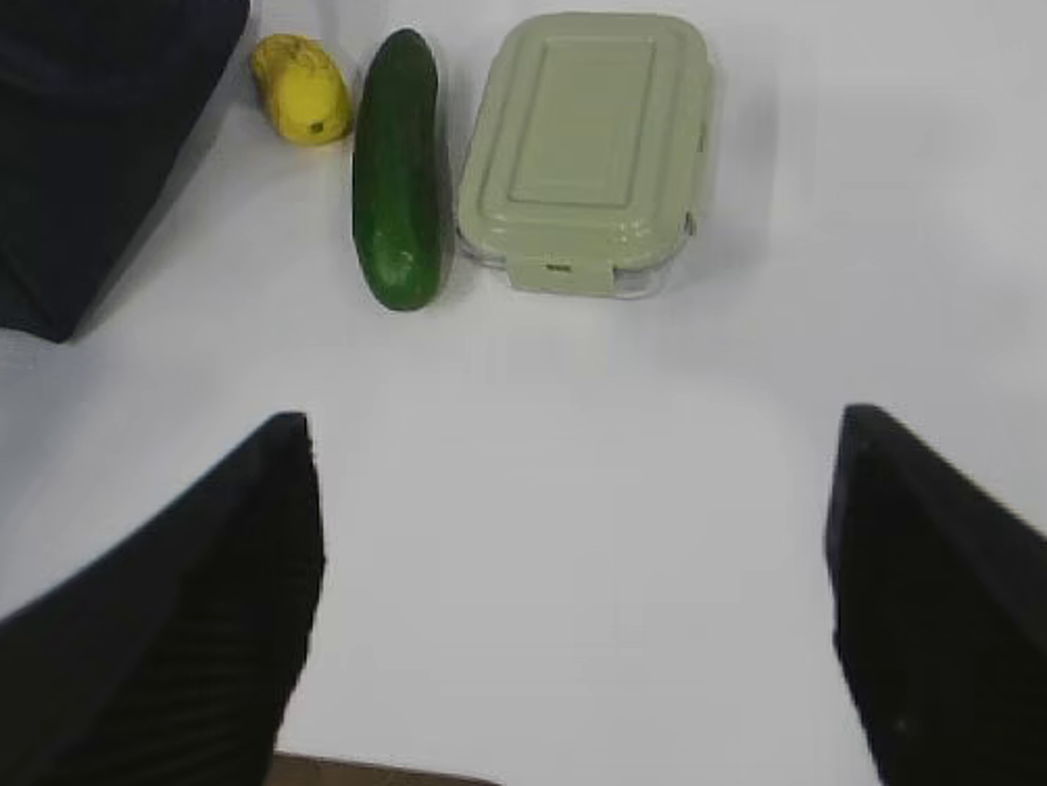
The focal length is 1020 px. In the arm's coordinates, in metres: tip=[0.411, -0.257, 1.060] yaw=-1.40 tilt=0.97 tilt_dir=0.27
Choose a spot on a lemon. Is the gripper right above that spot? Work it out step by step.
Lemon: pixel (305, 86)
Where the gripper would land: (676, 742)
Offset right in the image ~ -0.161 m
Offset up in the image ~ 0.300 m
Image right, in the arm's axes = (cos(yaw), sin(yaw)) = (cos(-1.40), sin(-1.40)) = (0.170, -0.985)
Image up, in the arm's axes = (-sin(yaw), cos(yaw)) = (0.985, 0.170)
Move = offset right * image right + offset up * image up = -0.161 * (0.170, -0.985) + 0.300 * (0.985, 0.170) = (0.268, 0.210) m
New position = tip + move = (0.411, -0.257) + (0.268, 0.210) = (0.679, -0.047) m
Length of the move = sqrt(0.268**2 + 0.210**2) = 0.340 m
Lined up (within 0.02 m)? 0.340 >= 0.02, so no
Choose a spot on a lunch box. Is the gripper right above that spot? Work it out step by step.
Lunch box: pixel (589, 146)
Where the gripper would land: (676, 742)
Offset right in the image ~ -0.019 m
Offset up in the image ~ 0.227 m
Image right, in the arm's axes = (cos(yaw), sin(yaw)) = (cos(-1.40), sin(-1.40)) = (0.170, -0.985)
Image up, in the arm's axes = (-sin(yaw), cos(yaw)) = (0.985, 0.170)
Move = offset right * image right + offset up * image up = -0.019 * (0.170, -0.985) + 0.227 * (0.985, 0.170) = (0.220, 0.057) m
New position = tip + move = (0.411, -0.257) + (0.220, 0.057) = (0.631, -0.200) m
Length of the move = sqrt(0.220**2 + 0.057**2) = 0.227 m
Lined up (within 0.02 m)? 0.227 >= 0.02, so no
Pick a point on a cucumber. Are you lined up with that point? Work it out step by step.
Cucumber: pixel (401, 167)
Where the gripper would land: (676, 742)
Offset right in the image ~ -0.107 m
Offset up in the image ~ 0.242 m
Image right, in the arm's axes = (cos(yaw), sin(yaw)) = (cos(-1.40), sin(-1.40)) = (0.170, -0.985)
Image up, in the arm's axes = (-sin(yaw), cos(yaw)) = (0.985, 0.170)
Move = offset right * image right + offset up * image up = -0.107 * (0.170, -0.985) + 0.242 * (0.985, 0.170) = (0.220, 0.147) m
New position = tip + move = (0.411, -0.257) + (0.220, 0.147) = (0.631, -0.110) m
Length of the move = sqrt(0.220**2 + 0.147**2) = 0.265 m
Lined up (within 0.02 m)? 0.265 >= 0.02, so no
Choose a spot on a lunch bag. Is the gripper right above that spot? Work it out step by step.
Lunch bag: pixel (42, 76)
Where the gripper would land: (676, 742)
Offset right in the image ~ -0.240 m
Offset up in the image ~ 0.251 m
Image right, in the arm's axes = (cos(yaw), sin(yaw)) = (cos(-1.40), sin(-1.40)) = (0.170, -0.985)
Image up, in the arm's axes = (-sin(yaw), cos(yaw)) = (0.985, 0.170)
Move = offset right * image right + offset up * image up = -0.240 * (0.170, -0.985) + 0.251 * (0.985, 0.170) = (0.206, 0.279) m
New position = tip + move = (0.411, -0.257) + (0.206, 0.279) = (0.617, 0.022) m
Length of the move = sqrt(0.206**2 + 0.279**2) = 0.347 m
Lined up (within 0.02 m)? 0.347 >= 0.02, so no
